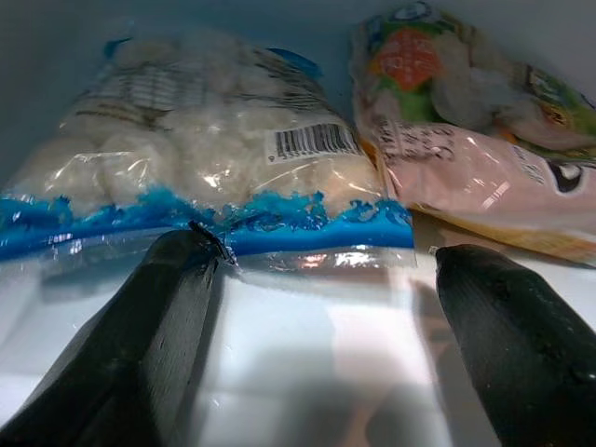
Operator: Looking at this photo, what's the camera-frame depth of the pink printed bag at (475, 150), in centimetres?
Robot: 11.0cm.
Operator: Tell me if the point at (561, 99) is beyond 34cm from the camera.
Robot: No.
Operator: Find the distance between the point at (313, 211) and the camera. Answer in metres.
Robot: 0.097m.
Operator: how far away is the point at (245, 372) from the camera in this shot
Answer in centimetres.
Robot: 9.3cm.
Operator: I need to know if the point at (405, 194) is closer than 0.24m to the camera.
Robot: Yes.
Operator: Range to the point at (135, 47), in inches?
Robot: 5.4in.
